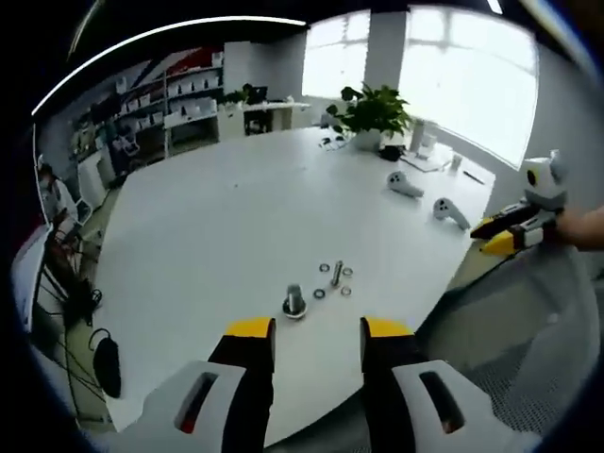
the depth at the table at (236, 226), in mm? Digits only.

434

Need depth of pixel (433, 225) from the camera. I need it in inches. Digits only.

19.6

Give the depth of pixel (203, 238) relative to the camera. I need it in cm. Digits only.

39.7

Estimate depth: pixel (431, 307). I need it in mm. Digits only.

303

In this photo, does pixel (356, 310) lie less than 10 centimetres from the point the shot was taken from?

No

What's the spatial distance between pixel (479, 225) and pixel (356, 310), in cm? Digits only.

23.9

